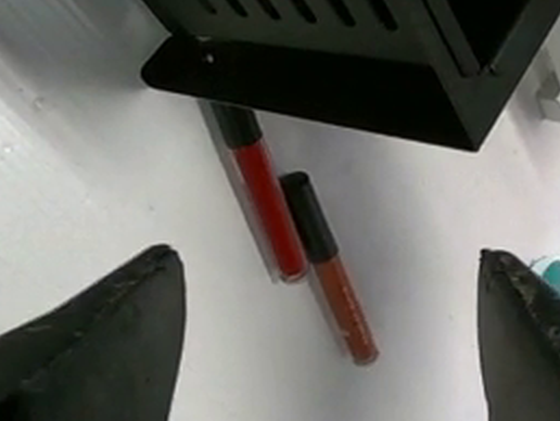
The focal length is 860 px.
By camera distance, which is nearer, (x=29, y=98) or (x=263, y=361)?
(x=29, y=98)

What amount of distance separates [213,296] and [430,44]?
0.176 m

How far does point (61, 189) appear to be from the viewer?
27.1 centimetres

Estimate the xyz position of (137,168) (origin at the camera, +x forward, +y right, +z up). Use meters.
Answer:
(0.289, -0.047, 0.014)

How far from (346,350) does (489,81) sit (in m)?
0.221

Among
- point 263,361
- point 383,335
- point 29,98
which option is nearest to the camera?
point 29,98

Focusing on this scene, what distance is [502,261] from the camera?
0.132m

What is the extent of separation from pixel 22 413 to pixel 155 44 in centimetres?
21.2

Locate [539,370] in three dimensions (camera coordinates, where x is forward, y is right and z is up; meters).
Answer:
(0.093, 0.029, -0.018)

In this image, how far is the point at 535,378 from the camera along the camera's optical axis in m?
0.096

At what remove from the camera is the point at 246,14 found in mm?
229

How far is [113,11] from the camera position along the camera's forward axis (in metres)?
0.270

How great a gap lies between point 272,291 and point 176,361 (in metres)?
0.205

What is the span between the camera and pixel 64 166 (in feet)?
0.886

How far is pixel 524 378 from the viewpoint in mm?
102

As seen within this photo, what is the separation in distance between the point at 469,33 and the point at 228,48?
0.278ft

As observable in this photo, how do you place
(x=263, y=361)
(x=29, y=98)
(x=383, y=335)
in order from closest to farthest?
1. (x=29, y=98)
2. (x=263, y=361)
3. (x=383, y=335)

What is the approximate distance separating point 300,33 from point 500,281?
0.115 metres

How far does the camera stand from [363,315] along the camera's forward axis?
37.7cm

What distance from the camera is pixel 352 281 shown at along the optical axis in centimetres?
38.2

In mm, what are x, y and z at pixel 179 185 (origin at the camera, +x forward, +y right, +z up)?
(302, -34, 9)

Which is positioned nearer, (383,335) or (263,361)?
(263,361)
